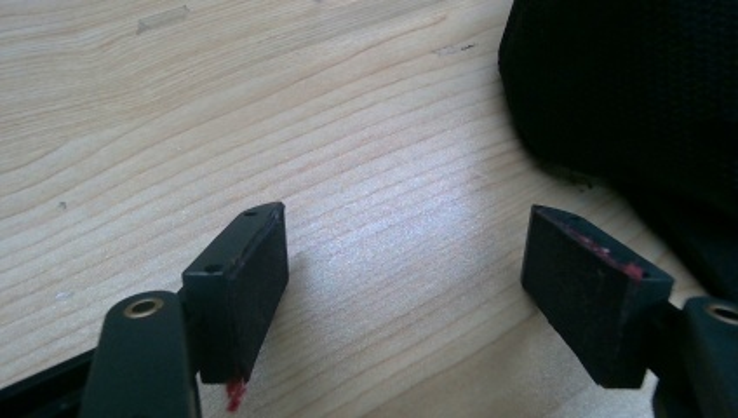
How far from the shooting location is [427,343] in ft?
0.318

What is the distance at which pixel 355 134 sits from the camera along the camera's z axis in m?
0.130

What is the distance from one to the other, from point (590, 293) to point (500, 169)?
0.062m

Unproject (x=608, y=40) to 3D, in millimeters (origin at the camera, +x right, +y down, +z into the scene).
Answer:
(60, -43, 94)

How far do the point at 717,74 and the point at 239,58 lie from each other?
5.85 inches

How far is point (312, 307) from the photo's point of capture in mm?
101

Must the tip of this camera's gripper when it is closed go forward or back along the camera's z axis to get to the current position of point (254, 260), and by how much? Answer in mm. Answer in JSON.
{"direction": "back", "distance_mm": 42}

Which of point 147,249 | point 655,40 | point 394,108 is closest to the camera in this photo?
point 655,40

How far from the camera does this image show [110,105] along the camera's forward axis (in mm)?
137

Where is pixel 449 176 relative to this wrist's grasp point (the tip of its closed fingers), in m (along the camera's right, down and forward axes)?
(0.016, -0.017, 0.010)

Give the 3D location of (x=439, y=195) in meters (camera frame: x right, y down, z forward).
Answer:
(0.022, -0.005, 0.119)

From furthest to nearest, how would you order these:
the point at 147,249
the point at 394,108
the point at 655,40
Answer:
the point at 394,108
the point at 147,249
the point at 655,40

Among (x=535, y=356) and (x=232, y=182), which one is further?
(x=232, y=182)

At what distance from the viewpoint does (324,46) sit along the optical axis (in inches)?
6.03

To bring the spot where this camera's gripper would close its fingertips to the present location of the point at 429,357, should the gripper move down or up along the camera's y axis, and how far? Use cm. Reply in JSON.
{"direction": "down", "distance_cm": 3.2}

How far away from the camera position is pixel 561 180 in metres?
0.122

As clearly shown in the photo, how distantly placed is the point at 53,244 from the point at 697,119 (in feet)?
0.575

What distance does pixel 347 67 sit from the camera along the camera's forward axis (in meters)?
0.147

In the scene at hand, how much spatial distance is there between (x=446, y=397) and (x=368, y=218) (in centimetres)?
5.3

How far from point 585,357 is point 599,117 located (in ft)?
0.215

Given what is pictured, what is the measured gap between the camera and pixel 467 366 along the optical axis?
9.4 cm

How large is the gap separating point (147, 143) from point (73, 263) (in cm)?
4.5

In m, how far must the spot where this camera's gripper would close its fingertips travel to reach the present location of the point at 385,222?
0.006

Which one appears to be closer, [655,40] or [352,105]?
[655,40]

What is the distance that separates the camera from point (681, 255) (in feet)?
0.360

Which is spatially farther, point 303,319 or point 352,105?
point 352,105

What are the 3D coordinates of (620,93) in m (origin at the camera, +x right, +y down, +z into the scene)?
(0.064, -0.030, 0.096)
